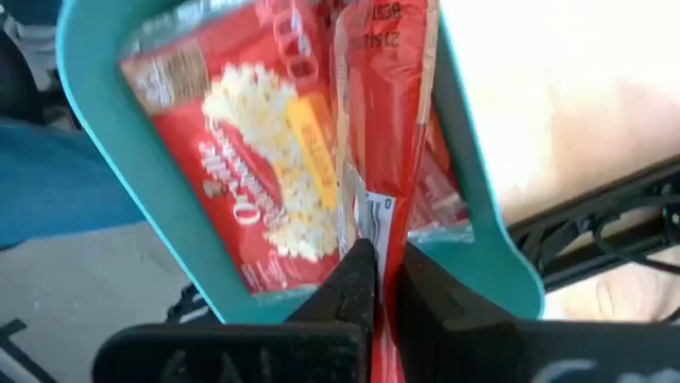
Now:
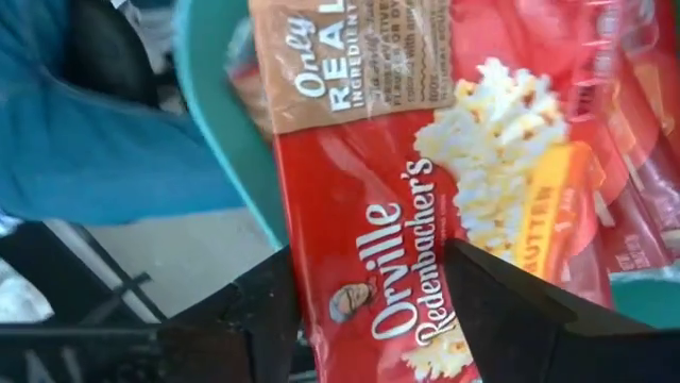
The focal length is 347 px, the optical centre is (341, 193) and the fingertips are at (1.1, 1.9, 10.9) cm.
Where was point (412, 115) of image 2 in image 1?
[196, 100]
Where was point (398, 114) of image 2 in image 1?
[190, 101]
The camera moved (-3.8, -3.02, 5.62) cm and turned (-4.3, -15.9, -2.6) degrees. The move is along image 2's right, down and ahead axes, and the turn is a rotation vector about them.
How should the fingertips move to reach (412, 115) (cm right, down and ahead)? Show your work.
In image 1: (196, 100)
Lens distortion: small
Corrected for the turn = (196, 100) rotated by (4.3, 15.9, 2.6) degrees = (302, 75)
Disparity in x = 302 − 412 = -110 px
Pixels from centre = 302 − 341 = -39 px
Depth = (focal length × move right − pixels from centre × move ahead) ÷ disparity = (347 × (-3.8) − (-39) × 5.62) ÷ (-110) = (-1318.6 − (-219.18)) ÷ (-110) = -1099.42 ÷ (-110) = 10.0 cm
Right of the camera = (x − centre x) × depth ÷ focal length = (412 − 341) × 10.0 ÷ 347 = 2.0 cm
Down from the camera = (y − centre y) × depth ÷ focal length = (115 − 193) × 10.0 ÷ 347 = -2.2 cm
Offset = (right, down, depth) − fingertips = (2.0, -2.2, 10.0) − (1.1, 1.9, 10.9) = (0.9, -4.1, -0.9) cm
Between the fingers? no
